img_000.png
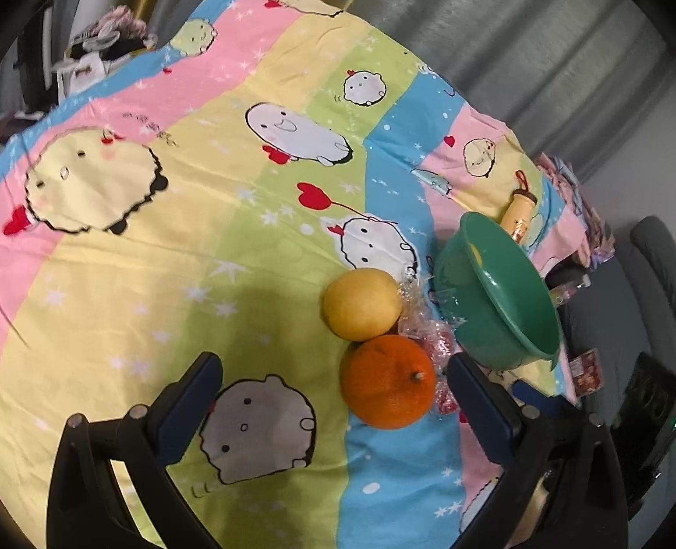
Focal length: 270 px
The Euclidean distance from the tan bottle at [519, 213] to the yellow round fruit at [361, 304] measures 53.0 centimetres.
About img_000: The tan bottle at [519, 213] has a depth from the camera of 49.3 centimetres.
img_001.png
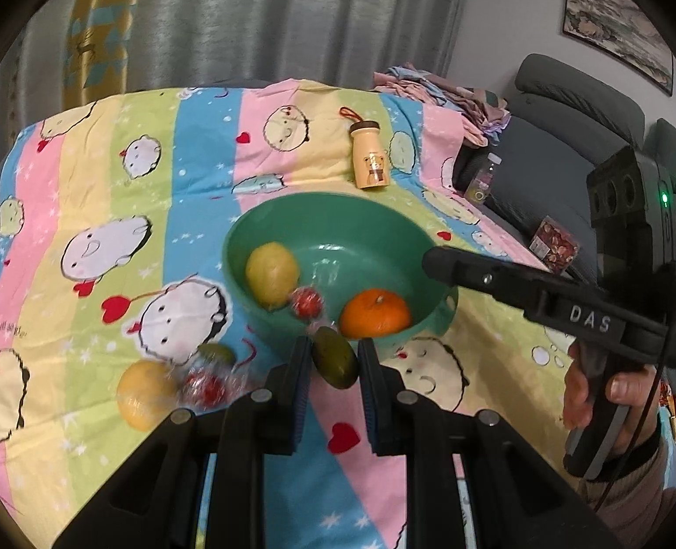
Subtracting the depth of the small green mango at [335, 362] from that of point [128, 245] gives 18.3 centimetres.
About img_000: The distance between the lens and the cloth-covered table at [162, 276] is 15.0 centimetres.
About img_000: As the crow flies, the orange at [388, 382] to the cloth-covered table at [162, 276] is 15.8 centimetres.
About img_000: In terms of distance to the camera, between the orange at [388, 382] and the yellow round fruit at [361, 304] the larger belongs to the yellow round fruit.
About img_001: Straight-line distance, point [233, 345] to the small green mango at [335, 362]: 15.5 centimetres.
